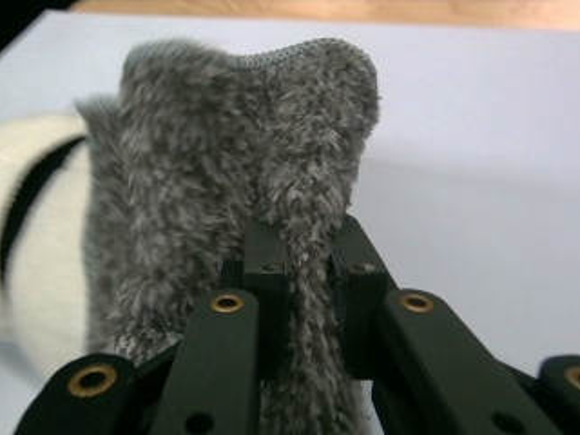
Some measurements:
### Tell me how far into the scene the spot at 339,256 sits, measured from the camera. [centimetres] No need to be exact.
Roughly 8 cm from the viewpoint.

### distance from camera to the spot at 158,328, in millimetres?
94 mm or so.

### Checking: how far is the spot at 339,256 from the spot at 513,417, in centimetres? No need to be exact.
The distance is about 4 cm.

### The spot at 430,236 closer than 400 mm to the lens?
Yes

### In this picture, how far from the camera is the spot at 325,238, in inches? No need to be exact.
Close to 4 in.

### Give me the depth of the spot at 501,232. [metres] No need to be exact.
Its depth is about 0.22 m.

